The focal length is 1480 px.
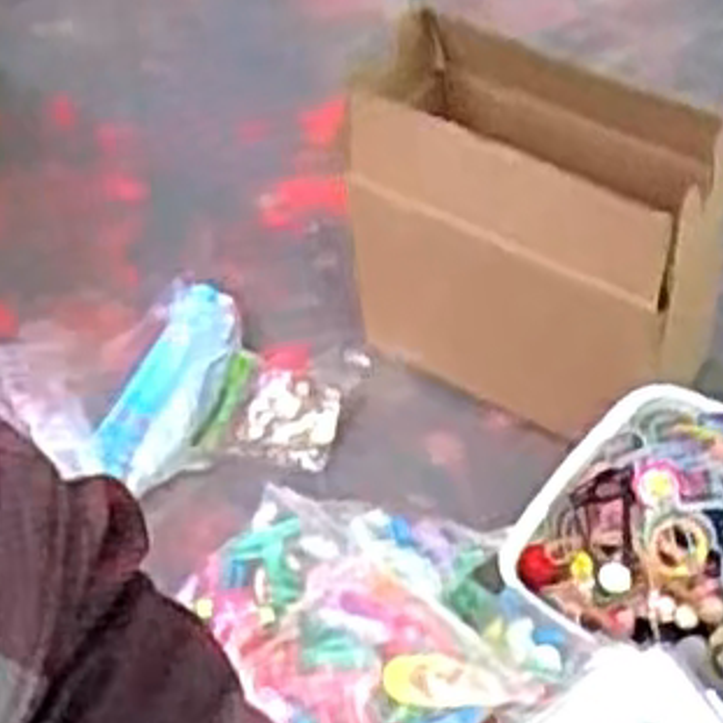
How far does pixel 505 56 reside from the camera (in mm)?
956

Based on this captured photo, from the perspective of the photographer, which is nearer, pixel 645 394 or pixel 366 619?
pixel 366 619

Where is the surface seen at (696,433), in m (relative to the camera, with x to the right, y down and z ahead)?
(0.202, 0.043, 0.876)

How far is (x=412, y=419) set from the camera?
3.322 ft

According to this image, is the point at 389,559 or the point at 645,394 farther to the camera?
the point at 645,394

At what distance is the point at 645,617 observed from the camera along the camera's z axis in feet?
2.605

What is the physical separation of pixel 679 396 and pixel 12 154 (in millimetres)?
668

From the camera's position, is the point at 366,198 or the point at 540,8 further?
the point at 540,8

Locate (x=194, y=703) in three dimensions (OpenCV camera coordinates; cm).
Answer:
(-3.5, 7.2, 31.4)

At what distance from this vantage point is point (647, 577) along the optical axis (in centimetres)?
80.0

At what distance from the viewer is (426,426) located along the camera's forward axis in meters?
1.008

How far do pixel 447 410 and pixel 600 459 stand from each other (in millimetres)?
167

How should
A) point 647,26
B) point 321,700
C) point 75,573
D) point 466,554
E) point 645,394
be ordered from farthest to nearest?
point 647,26 > point 645,394 > point 466,554 > point 321,700 > point 75,573

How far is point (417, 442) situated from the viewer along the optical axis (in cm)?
100.5

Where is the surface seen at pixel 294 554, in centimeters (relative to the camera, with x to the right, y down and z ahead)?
(-3.2, 9.2, 70.4)

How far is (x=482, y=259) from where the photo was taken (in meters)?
0.931

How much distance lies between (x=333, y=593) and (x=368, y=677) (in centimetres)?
4.9

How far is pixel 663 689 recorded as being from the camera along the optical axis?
2.140 feet

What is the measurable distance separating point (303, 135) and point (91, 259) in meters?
0.190

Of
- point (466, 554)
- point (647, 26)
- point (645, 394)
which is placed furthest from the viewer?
point (647, 26)

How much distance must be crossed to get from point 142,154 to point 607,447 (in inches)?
23.28

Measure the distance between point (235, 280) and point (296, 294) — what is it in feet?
0.159

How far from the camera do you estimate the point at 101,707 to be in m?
0.298
